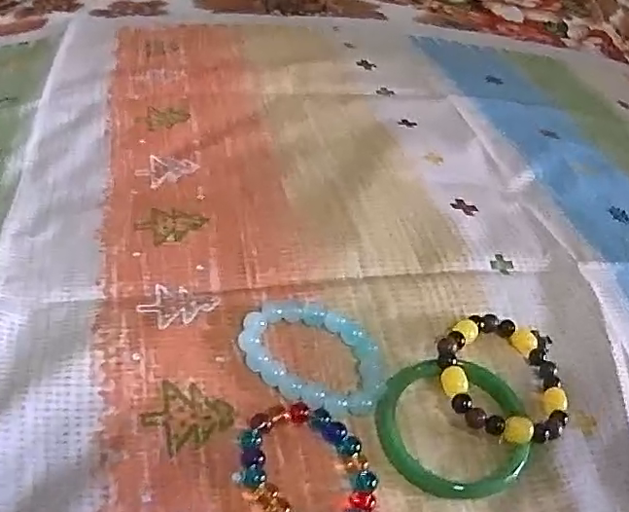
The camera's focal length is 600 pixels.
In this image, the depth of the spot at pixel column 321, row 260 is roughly thirty-four centimetres.
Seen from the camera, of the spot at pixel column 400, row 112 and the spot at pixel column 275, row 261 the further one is the spot at pixel column 400, row 112.
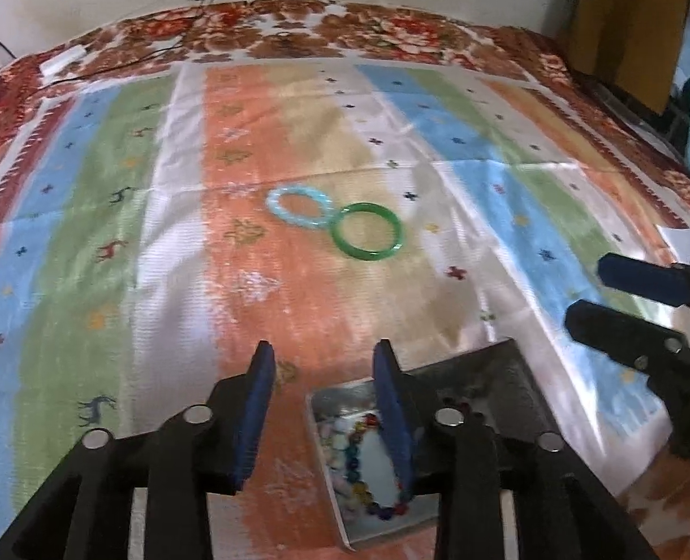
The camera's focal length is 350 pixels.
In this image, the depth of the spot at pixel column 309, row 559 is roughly sixteen centimetres.
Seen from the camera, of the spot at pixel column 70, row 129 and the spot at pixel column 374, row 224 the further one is the spot at pixel column 70, row 129.
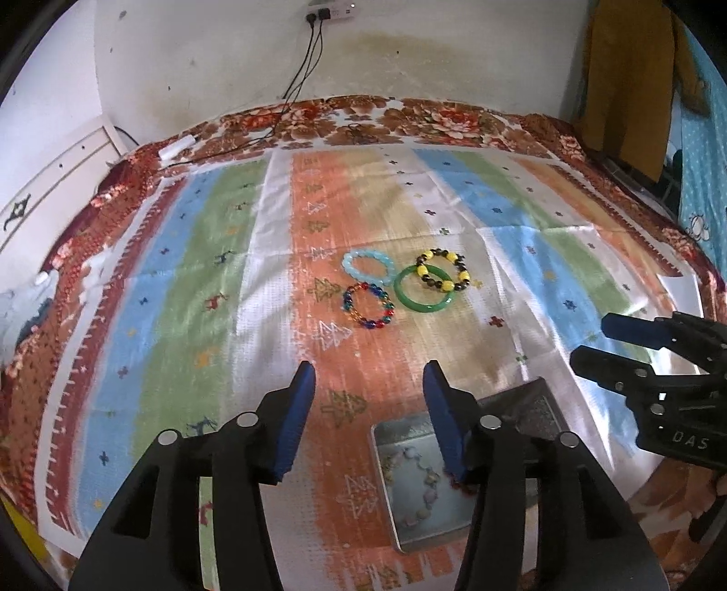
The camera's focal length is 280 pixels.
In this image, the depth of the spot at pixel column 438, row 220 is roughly forty-three centimetres.
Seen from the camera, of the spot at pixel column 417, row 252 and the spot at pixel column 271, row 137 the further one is the spot at pixel column 271, row 137.
